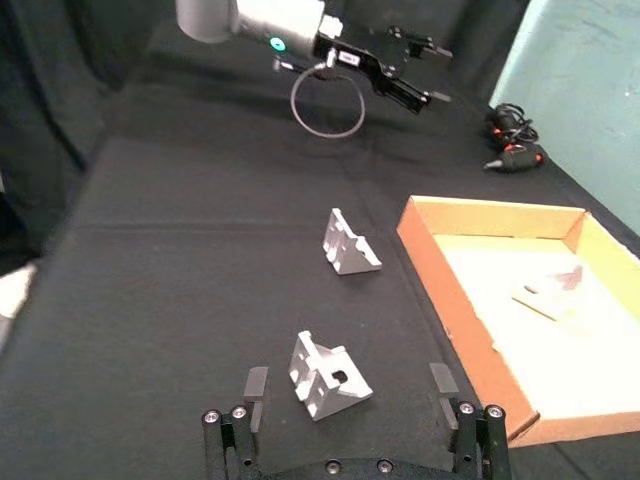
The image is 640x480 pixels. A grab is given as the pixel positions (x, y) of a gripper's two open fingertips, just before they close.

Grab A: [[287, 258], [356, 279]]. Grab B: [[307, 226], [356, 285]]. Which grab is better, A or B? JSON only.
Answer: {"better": "B", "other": "slips"}

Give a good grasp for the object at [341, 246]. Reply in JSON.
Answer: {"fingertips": [[326, 222], [355, 285]]}

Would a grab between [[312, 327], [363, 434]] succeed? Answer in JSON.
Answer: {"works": true}

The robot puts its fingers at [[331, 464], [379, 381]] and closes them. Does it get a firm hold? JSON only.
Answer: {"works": false, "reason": "slips"}

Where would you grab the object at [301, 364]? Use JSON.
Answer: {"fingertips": [[306, 442], [343, 334]]}

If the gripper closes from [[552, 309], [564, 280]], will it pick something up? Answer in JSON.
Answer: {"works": true}

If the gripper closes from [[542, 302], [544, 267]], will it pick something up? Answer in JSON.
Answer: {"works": true}

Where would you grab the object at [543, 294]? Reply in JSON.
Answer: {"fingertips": [[542, 263], [571, 323]]}

